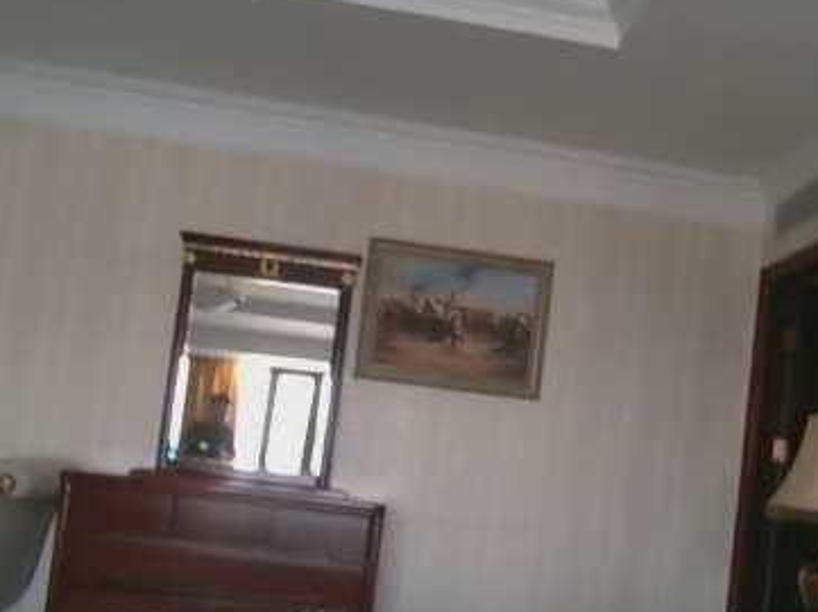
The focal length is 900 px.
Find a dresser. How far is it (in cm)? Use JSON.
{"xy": [189, 547], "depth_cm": 316.0}
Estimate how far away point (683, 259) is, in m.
3.921
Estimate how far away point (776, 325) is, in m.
3.804
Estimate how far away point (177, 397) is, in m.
3.586
